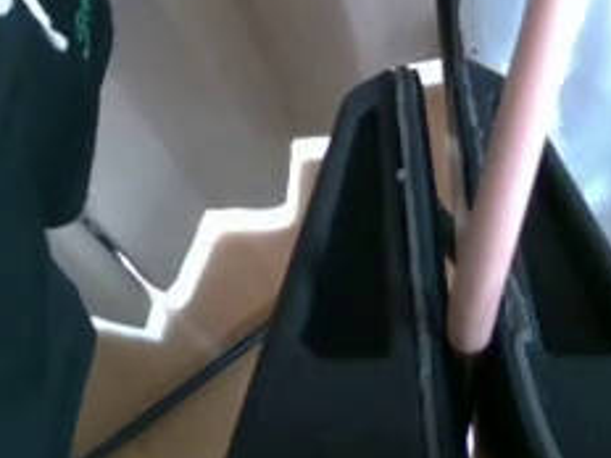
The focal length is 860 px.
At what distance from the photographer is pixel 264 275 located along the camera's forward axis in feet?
4.29

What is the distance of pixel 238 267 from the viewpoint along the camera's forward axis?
132.0 cm

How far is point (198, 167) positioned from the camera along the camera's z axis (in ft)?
3.88

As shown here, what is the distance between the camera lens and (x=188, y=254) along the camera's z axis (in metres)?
1.32

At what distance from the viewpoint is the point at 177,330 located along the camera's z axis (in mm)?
1290
